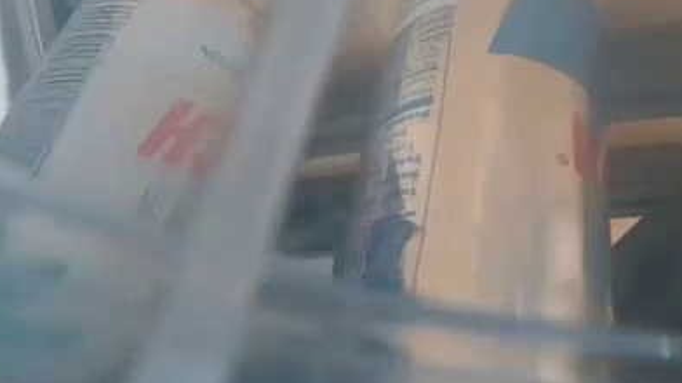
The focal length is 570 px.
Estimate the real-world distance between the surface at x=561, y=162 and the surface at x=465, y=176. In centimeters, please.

1.9

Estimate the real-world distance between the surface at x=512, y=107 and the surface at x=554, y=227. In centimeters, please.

2.5

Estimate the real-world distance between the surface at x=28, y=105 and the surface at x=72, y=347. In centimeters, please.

5.8

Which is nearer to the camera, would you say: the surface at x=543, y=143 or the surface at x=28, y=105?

surface at x=543, y=143

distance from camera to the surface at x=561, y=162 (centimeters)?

9.9

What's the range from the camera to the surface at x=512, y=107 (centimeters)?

10.4

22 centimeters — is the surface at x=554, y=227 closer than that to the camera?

Yes

